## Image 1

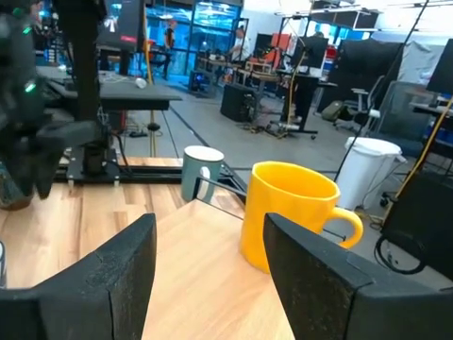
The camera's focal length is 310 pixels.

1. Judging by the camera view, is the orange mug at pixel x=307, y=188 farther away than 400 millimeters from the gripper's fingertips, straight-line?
No.
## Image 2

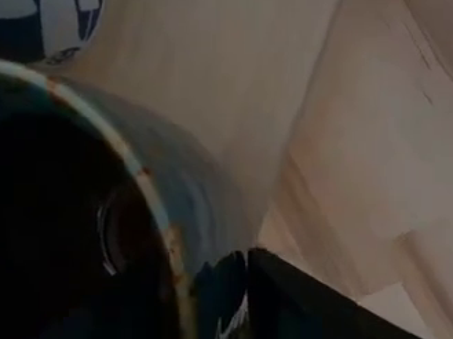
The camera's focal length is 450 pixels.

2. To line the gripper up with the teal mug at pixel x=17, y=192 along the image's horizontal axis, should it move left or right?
Left.
